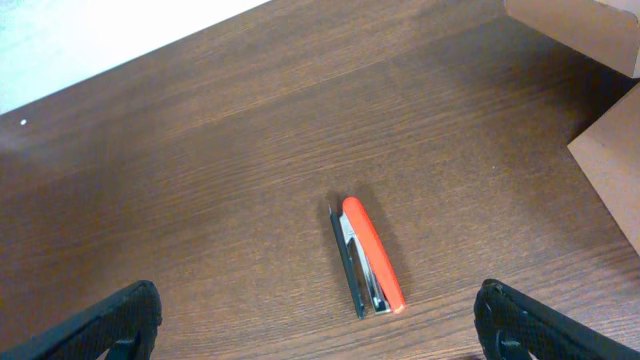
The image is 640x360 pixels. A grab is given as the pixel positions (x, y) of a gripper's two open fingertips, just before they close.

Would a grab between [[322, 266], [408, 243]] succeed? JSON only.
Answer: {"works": true}

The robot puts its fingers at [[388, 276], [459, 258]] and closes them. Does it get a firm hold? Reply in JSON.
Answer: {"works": false, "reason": "finger_hits_object"}

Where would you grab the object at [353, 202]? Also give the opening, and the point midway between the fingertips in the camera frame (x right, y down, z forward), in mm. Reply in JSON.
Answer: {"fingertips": [[332, 265], [397, 245]], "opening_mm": 61, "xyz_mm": [39, 66, 289]}

